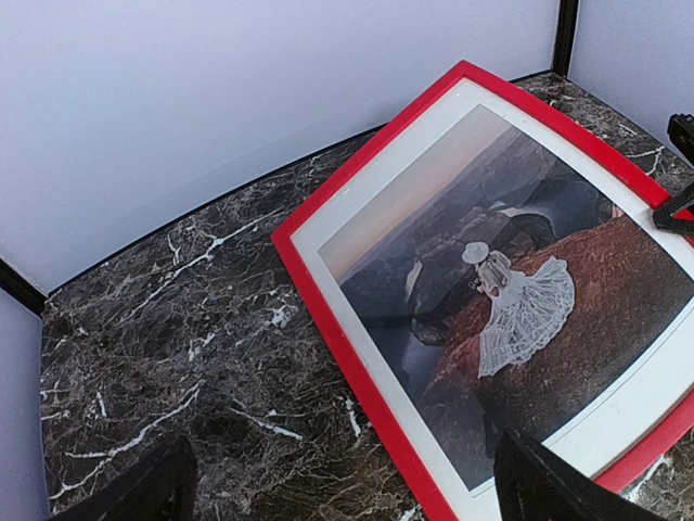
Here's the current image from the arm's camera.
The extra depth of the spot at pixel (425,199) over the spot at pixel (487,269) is 57 mm.
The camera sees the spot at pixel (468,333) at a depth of 292 mm.
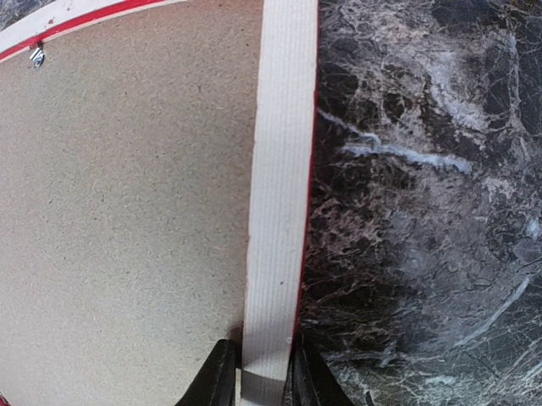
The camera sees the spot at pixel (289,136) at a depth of 88 mm.
